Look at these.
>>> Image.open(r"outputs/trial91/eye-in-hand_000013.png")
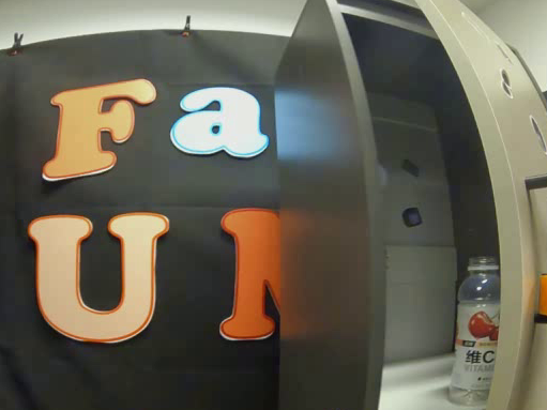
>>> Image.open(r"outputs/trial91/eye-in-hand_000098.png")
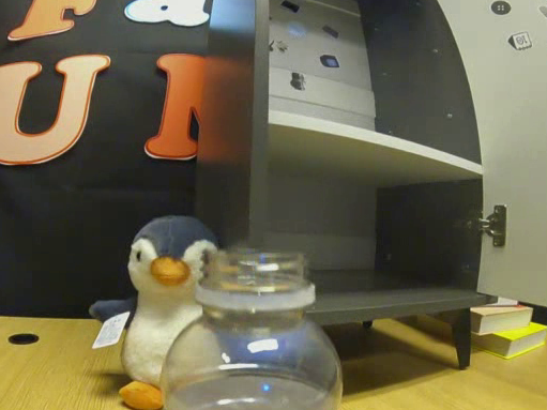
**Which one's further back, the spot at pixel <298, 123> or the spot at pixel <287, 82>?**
The spot at pixel <287, 82>.

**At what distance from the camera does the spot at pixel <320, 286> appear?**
About 47.8 cm.

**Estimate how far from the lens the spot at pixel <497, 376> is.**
About 40.5 cm.

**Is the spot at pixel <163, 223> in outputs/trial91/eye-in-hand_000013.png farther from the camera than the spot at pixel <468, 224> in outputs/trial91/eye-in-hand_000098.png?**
Yes.

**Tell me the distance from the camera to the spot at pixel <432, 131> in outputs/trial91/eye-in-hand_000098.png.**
About 57.8 cm.

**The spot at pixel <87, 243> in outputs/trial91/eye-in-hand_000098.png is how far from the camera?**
About 64.2 cm.

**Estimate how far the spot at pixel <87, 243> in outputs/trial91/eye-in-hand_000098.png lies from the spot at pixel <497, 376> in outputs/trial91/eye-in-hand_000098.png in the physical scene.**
About 83.3 cm.

